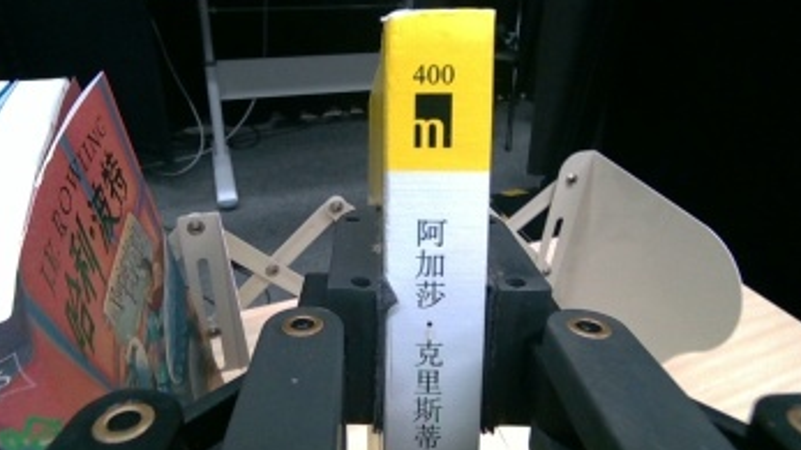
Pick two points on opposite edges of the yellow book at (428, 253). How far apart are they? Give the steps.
Real size ≈ 1.6 cm
Edges: (384, 253), (485, 253)
Size in pixels = 485 - 384 = 101 px
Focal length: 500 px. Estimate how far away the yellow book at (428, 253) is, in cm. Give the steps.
Distance = focal length · real size / size in pixels = 500 · 1.6 / 101 = 7.9 cm
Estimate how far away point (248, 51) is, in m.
1.828
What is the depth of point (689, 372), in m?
0.406
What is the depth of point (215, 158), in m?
1.842
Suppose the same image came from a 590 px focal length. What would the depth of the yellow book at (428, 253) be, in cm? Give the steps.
Distance = focal length · real size / size in pixels = 590 · 1.6 / 101 = 9.3 cm
